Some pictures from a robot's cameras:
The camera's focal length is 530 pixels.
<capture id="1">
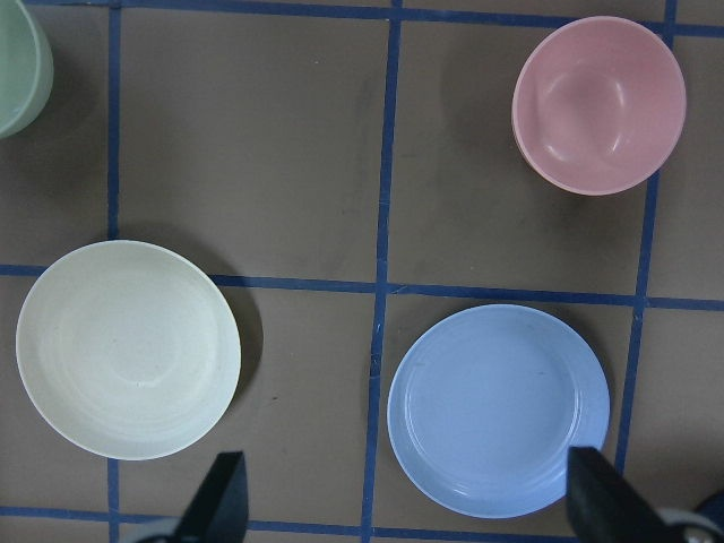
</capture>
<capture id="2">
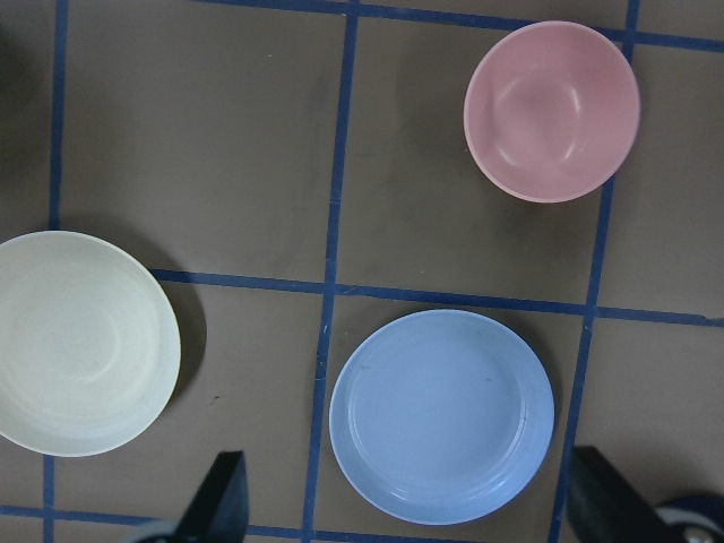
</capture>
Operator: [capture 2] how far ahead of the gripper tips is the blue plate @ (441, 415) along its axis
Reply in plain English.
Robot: Around 31.6 cm forward.
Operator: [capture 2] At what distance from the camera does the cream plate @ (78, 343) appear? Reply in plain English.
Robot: Somewhere near 46.8 cm.
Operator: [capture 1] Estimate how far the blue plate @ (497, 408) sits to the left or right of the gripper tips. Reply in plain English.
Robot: Roughly 10.9 cm to the right.
